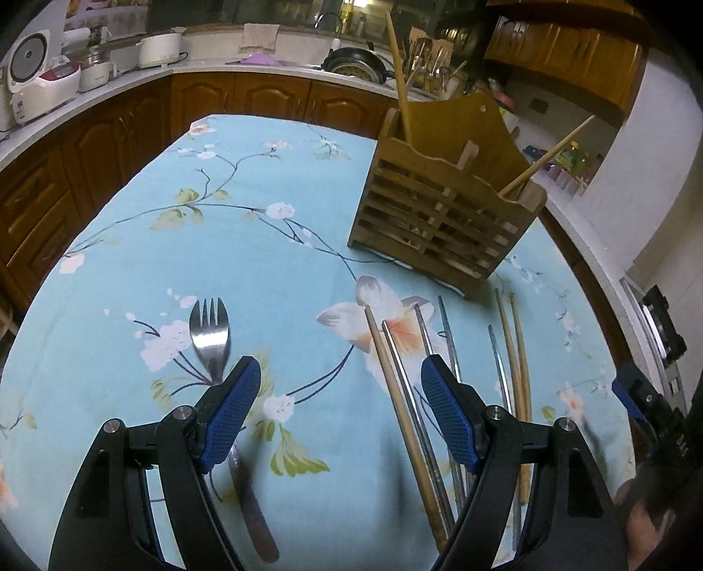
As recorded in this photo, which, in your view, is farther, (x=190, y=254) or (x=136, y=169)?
(x=136, y=169)

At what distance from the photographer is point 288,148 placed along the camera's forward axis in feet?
1.27

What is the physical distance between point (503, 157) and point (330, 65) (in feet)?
4.03

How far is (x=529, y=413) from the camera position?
18.6 centimetres

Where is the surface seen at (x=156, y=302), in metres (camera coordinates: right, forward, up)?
(-0.139, 0.174, -0.010)

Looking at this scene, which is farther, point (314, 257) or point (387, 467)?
point (314, 257)

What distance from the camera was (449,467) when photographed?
0.489 feet

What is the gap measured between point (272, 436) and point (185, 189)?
0.918 ft

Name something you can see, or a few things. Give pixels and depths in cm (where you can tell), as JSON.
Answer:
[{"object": "blue floral tablecloth", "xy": [246, 246], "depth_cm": 23.3}, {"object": "metal fork", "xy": [211, 338], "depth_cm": 17.1}, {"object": "white counter", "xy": [114, 84]}, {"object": "rice cooker", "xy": [40, 88]}, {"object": "slatted wooden utensil holder", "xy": [444, 215], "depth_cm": 21.2}]

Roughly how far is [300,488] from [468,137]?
1.015ft

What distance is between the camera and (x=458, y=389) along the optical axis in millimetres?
87

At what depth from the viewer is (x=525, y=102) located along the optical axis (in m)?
1.13

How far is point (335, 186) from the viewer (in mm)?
338

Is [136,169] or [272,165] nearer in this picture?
[272,165]

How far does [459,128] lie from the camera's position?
20.5 cm

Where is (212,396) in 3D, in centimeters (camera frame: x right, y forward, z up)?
(-4.4, 8.2, -3.8)

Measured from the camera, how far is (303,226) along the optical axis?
26.9 centimetres

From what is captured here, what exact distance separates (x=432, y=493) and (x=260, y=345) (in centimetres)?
15.9
